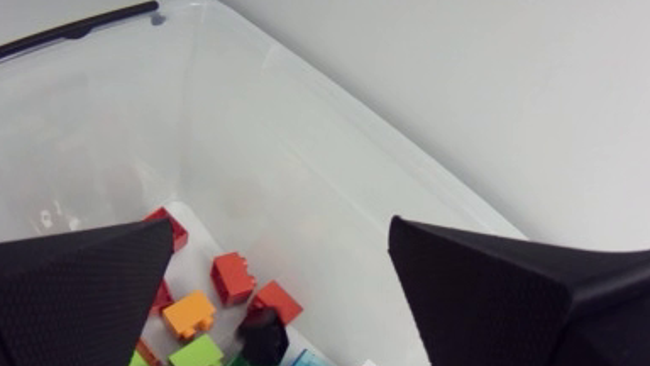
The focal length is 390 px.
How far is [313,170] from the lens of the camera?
210 mm

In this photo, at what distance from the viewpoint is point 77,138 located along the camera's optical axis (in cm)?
19.7

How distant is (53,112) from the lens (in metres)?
0.17

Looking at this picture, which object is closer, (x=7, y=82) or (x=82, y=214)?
(x=7, y=82)

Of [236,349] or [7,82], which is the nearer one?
[7,82]

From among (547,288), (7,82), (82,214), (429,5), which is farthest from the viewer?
(429,5)

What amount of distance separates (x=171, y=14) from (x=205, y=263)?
0.19m

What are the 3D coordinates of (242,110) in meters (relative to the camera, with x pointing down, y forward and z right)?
(-0.043, 0.225, -0.049)

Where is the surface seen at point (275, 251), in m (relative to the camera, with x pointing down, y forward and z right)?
(0.048, 0.261, -0.033)

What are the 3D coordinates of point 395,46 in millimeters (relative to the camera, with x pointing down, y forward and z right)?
(-163, 443, 88)

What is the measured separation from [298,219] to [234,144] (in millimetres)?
63

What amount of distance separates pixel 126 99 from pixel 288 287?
16.9 cm

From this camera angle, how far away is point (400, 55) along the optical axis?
44.5 centimetres

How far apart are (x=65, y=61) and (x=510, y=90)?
0.41m

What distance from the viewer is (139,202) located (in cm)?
28.3

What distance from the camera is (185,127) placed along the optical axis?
0.27m

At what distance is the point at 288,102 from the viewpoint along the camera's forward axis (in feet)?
0.67

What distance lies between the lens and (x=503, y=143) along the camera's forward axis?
0.42 m

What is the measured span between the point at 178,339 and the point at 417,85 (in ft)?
1.24

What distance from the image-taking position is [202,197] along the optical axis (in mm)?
294

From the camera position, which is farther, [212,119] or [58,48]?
[212,119]

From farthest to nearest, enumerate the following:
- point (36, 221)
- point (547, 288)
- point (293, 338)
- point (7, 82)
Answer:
point (293, 338), point (36, 221), point (7, 82), point (547, 288)

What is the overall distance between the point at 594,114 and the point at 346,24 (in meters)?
0.33
